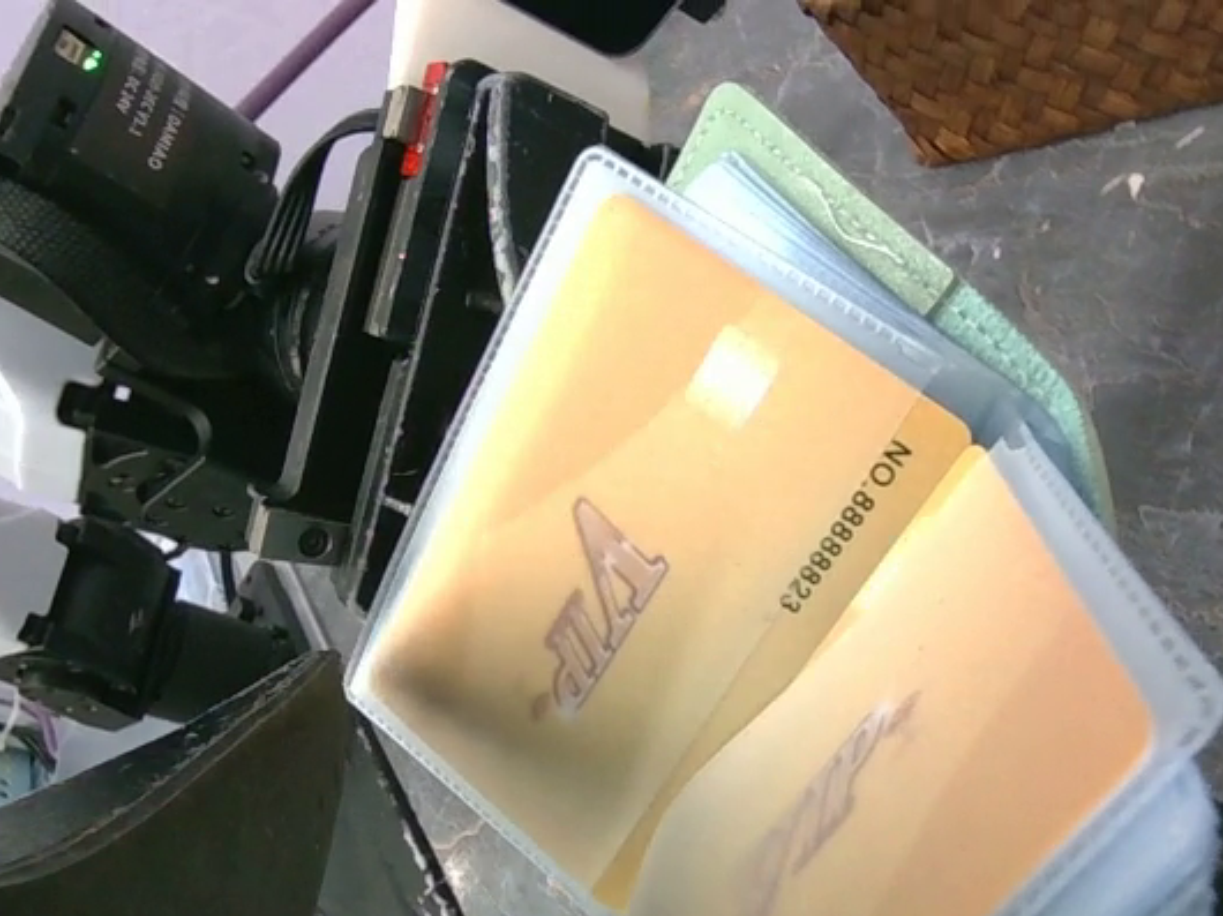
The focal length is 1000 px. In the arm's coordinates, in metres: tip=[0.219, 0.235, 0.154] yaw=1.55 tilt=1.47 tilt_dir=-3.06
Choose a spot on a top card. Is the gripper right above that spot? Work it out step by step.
Top card: at (621, 543)
Spot straight below the gripper: (614, 668)
Error right in the picture: about 0.020 m
Error up in the picture: about 0.005 m
Picture right, in the arm's axes = (cos(yaw), sin(yaw)) = (cos(1.55), sin(1.55)) = (0.021, 1.000)
Picture up, in the arm's axes = (-sin(yaw), cos(yaw)) = (-1.000, 0.021)
Move = error right * picture right + error up * picture up = 0.020 * (0.021, 1.000) + 0.005 * (-1.000, 0.021) = (-0.005, 0.020) m
Goal = tip + move = (0.219, 0.235) + (-0.005, 0.020) = (0.214, 0.255) m
Distance to move = sqrt((-0.005)^2 + 0.020^2) = 0.021 m
Lined up (within 0.02 m)? 0.021 >= 0.02, so no
